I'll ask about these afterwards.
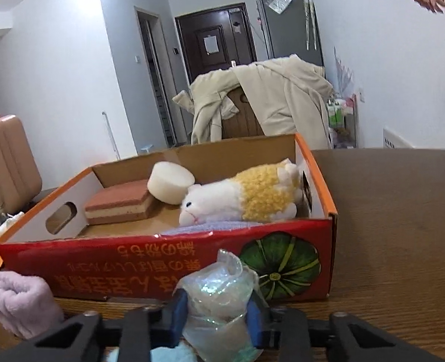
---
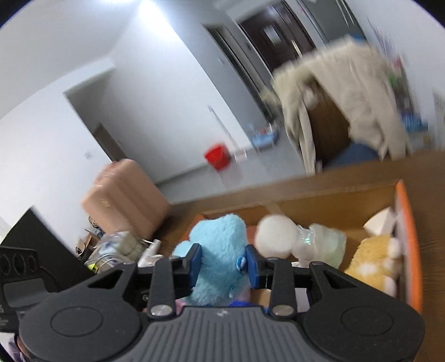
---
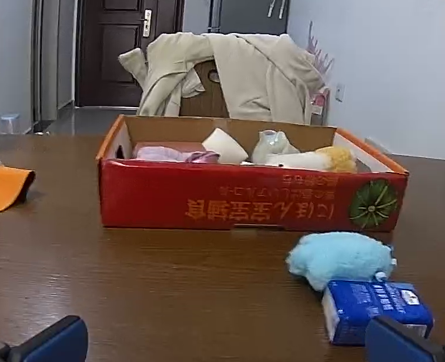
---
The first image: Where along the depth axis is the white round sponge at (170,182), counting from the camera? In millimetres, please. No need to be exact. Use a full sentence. The camera sees the white round sponge at (170,182) at a depth of 354 millimeters.
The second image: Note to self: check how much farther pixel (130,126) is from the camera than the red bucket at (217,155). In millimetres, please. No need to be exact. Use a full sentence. Pixel (130,126) sits deeper in the scene than the red bucket at (217,155), by 540 millimeters.
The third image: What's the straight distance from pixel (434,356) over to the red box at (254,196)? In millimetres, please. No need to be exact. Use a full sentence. The distance separating pixel (434,356) and the red box at (254,196) is roughly 340 millimeters.
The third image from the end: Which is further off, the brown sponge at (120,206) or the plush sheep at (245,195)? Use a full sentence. Out of the brown sponge at (120,206) and the plush sheep at (245,195), the one further from the camera is the brown sponge.
